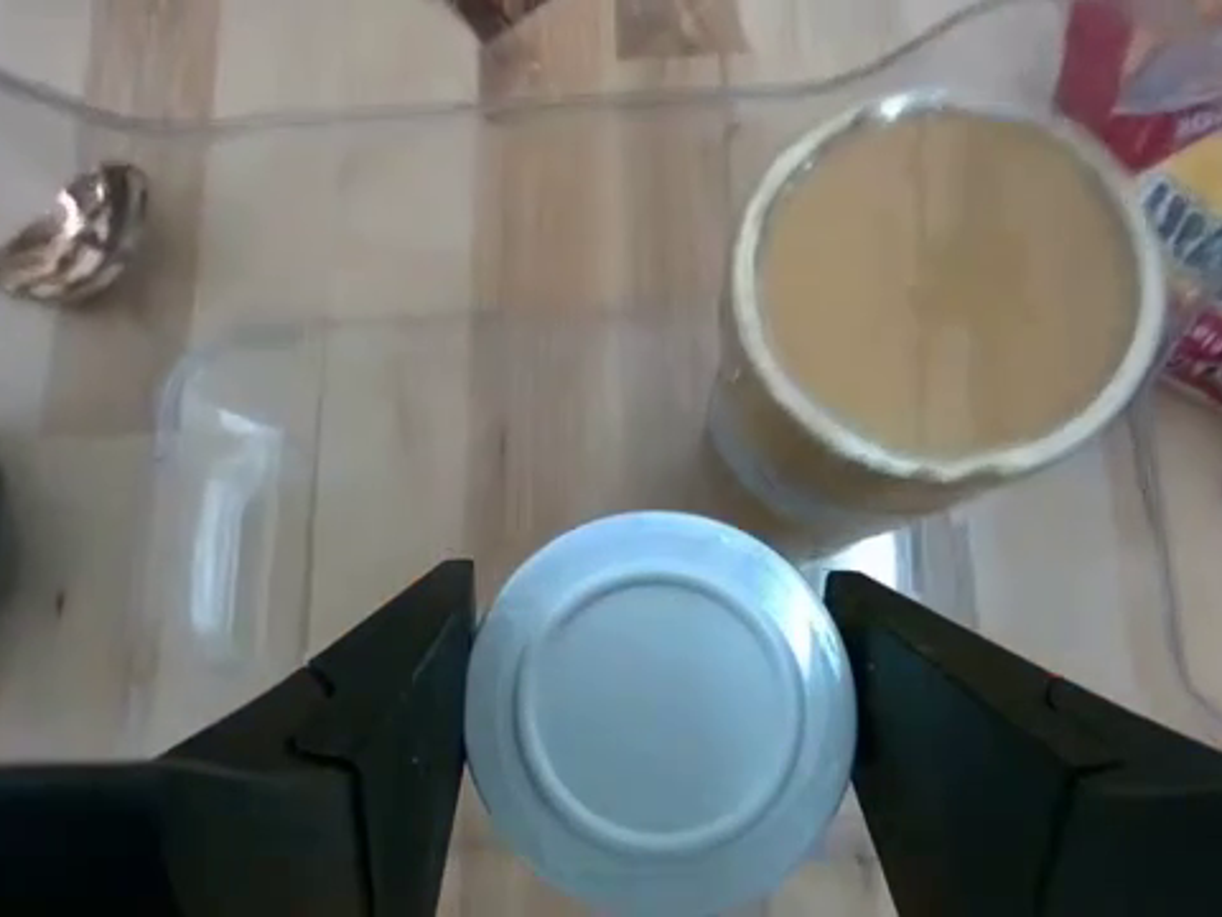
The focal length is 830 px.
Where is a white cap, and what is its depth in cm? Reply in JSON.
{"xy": [663, 709], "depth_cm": 8.8}
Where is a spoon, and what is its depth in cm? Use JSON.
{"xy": [62, 258], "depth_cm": 23.7}
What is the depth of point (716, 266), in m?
0.240
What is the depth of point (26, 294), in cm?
25.4
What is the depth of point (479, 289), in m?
0.246
